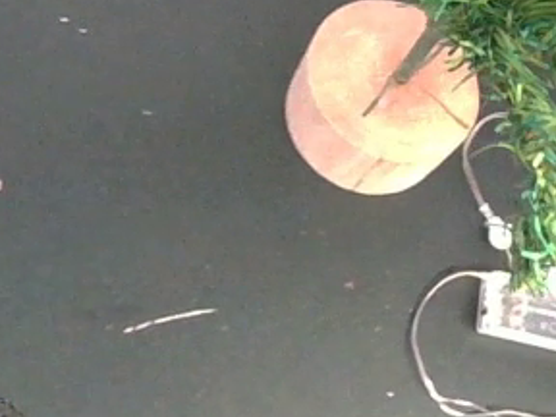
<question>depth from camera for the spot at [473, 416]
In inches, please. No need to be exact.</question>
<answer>The camera sees the spot at [473, 416] at a depth of 15 inches.</answer>
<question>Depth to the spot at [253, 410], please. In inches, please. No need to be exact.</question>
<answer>Looking through the camera, the spot at [253, 410] is about 15 inches away.</answer>
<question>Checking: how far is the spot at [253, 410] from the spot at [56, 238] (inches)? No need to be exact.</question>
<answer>The Euclidean distance from the spot at [253, 410] to the spot at [56, 238] measures 5 inches.</answer>
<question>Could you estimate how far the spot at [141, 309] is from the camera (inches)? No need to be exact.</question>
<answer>From where the picture was taken, the spot at [141, 309] is about 15 inches away.</answer>
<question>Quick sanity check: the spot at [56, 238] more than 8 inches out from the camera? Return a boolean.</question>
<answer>True</answer>
